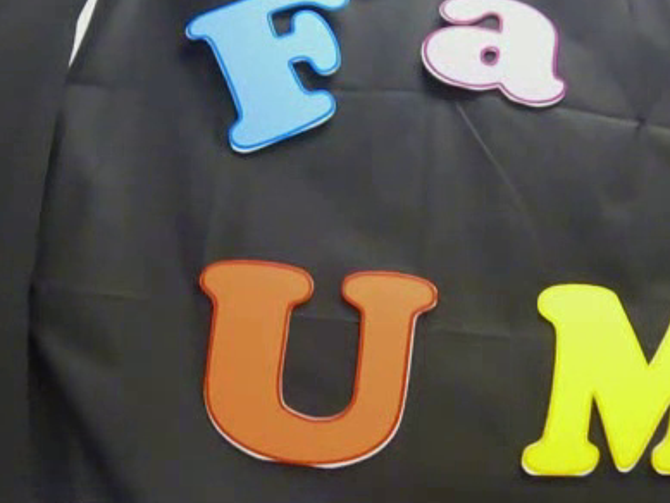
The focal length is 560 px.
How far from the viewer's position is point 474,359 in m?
0.657

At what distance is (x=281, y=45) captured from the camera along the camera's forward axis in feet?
2.520

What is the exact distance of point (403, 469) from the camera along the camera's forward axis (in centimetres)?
63.1

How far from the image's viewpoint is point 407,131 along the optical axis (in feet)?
2.410

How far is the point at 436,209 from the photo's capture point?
705mm

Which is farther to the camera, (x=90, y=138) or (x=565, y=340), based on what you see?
(x=90, y=138)

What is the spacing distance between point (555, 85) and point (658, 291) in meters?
0.359

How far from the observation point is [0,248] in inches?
25.99

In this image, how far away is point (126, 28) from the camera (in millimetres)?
790

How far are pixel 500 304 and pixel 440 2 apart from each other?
528 millimetres

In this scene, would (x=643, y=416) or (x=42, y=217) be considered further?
(x=42, y=217)

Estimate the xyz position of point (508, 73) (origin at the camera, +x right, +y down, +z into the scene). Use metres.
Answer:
(0.250, -0.298, 0.735)

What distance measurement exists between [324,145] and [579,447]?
0.566 meters

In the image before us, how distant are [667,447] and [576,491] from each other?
0.150 metres

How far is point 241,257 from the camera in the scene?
2.329 ft

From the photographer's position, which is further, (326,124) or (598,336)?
(326,124)

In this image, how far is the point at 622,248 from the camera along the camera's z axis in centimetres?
67.3

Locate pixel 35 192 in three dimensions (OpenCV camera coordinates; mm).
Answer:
(-430, -110, 712)

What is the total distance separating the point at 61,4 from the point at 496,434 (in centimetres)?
96.9

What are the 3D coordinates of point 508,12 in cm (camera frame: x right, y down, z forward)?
(26.7, -42.6, 75.2)

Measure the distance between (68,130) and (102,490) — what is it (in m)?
0.600
